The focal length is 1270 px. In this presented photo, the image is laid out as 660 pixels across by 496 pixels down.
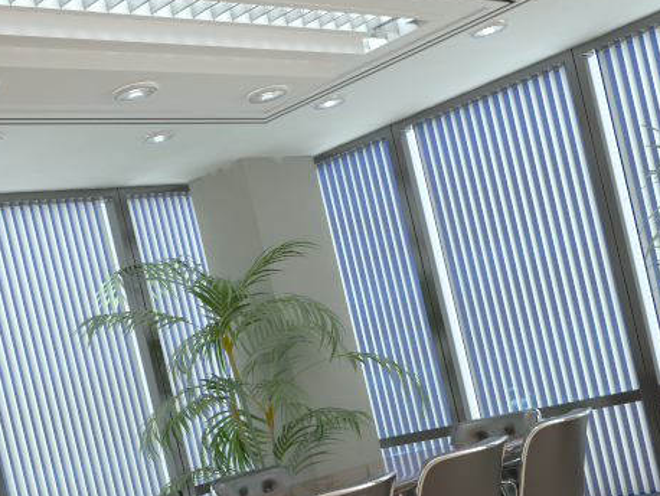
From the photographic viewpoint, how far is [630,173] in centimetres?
859

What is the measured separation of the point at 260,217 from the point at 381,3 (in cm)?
311

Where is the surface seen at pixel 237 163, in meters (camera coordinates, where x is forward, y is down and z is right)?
(9.51, -0.61, -0.69)

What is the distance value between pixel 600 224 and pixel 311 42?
9.41ft

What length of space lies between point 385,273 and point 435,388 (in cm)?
96

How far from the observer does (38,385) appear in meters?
8.49

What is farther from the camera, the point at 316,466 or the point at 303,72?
the point at 316,466

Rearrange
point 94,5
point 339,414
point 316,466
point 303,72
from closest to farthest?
1. point 94,5
2. point 303,72
3. point 339,414
4. point 316,466

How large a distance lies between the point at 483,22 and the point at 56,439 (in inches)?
152

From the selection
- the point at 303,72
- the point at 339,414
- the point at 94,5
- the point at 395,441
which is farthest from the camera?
the point at 395,441

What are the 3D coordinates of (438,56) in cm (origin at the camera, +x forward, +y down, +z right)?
(800, -113, 64)

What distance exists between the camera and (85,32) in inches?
220

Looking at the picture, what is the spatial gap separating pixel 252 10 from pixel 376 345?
13.9 feet

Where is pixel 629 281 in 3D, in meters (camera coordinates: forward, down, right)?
(8.51, 0.24, 1.93)

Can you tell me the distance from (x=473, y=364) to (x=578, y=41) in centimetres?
240

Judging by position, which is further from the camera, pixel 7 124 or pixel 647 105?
pixel 647 105

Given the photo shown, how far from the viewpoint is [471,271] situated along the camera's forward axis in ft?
31.1

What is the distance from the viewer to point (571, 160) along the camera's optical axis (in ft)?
29.1

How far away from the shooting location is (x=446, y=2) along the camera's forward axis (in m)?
6.82

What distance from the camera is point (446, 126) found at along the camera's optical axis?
31.1 ft

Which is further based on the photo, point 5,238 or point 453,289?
point 453,289

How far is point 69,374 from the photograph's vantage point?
8.78 metres

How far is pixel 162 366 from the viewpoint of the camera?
30.3 ft
